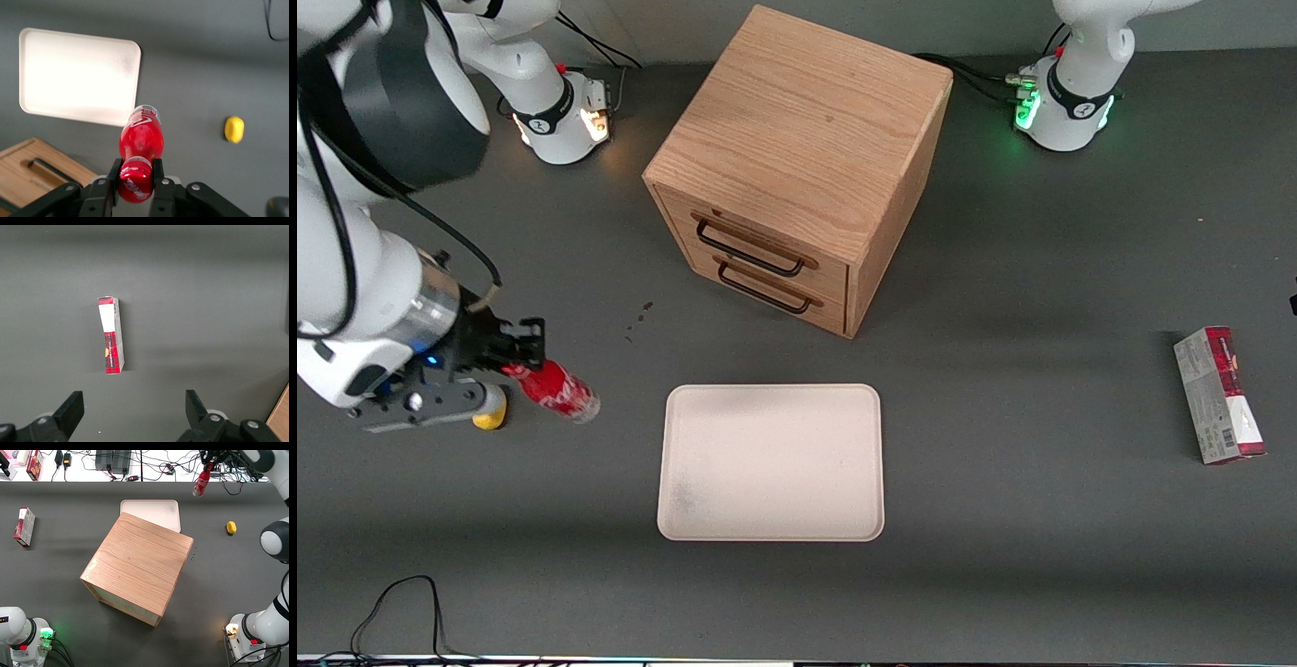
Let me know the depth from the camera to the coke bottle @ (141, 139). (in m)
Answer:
0.172 m, roughly.
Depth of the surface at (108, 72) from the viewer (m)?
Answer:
0.555 m from the camera.
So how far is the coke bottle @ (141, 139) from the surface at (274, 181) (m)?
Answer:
~0.658 m
